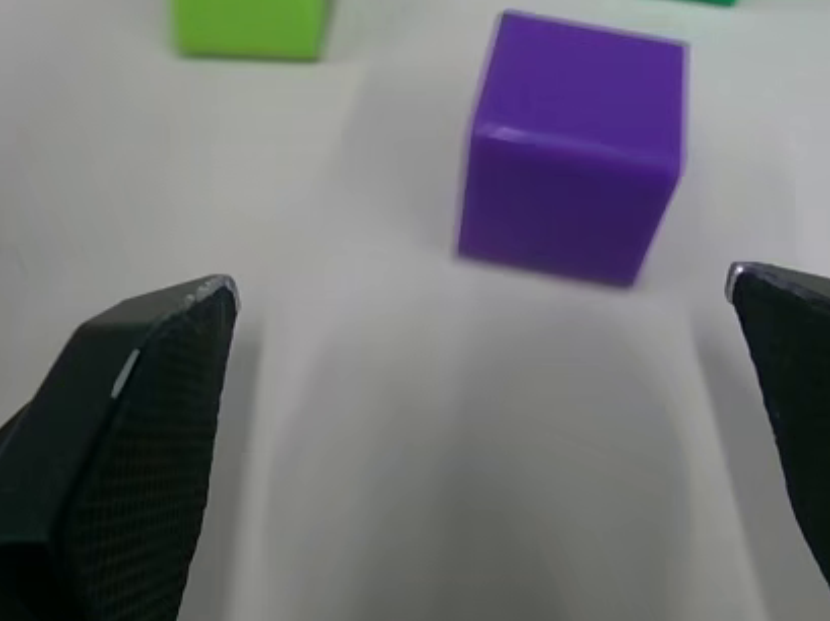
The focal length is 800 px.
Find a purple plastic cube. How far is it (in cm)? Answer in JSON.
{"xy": [577, 143], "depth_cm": 10.8}
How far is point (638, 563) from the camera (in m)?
0.098
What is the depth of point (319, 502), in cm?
10.3
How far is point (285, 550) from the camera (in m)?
0.099
